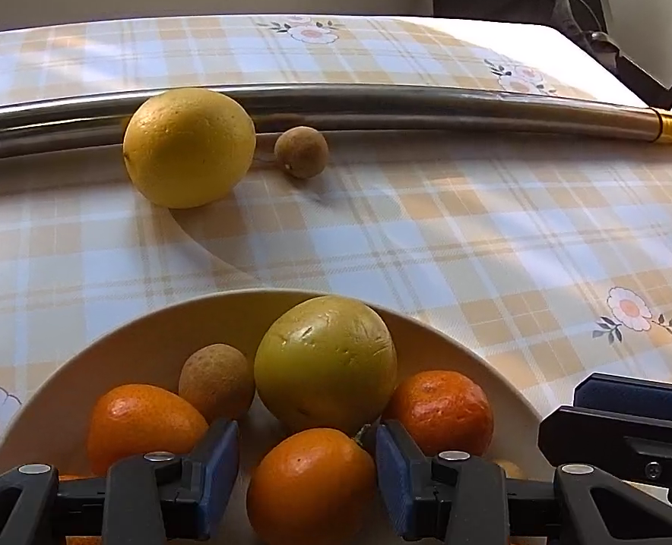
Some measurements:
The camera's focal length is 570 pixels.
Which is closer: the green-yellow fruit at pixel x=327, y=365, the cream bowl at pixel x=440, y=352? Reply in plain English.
The green-yellow fruit is closer.
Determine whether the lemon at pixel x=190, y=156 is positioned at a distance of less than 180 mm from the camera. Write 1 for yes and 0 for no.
0
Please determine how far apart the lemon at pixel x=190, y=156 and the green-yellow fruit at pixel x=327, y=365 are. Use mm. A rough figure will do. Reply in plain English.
Looks like 115 mm.
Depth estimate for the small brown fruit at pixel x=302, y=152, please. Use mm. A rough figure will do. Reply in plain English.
Roughly 282 mm from the viewpoint.
